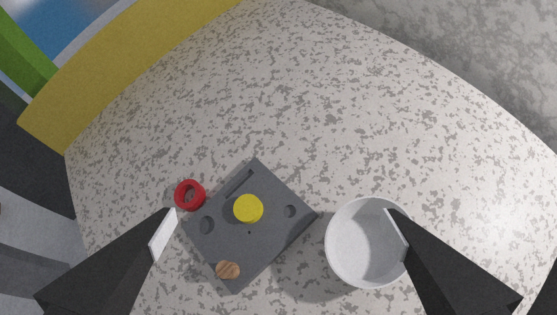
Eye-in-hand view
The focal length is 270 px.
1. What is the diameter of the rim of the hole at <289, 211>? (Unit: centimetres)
2.0 cm
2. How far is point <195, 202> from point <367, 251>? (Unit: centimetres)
26.4 cm
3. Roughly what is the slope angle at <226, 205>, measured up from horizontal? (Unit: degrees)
0°
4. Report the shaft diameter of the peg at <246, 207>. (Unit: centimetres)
4.1 cm
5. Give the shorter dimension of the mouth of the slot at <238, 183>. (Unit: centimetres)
1.1 cm
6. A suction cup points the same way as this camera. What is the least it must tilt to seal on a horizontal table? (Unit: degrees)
30°
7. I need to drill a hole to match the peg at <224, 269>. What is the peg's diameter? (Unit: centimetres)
2.5 cm
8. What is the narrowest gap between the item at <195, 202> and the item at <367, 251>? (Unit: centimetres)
20.7 cm
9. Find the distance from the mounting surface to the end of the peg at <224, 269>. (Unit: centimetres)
2.4 cm
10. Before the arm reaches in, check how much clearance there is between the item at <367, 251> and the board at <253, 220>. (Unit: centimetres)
3.2 cm
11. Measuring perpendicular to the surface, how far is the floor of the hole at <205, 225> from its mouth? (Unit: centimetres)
0.7 cm
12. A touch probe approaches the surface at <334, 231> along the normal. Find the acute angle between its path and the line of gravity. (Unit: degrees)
77°
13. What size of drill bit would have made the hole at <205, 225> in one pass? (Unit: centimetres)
3.0 cm
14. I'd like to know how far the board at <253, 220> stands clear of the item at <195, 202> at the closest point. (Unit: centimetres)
1.1 cm
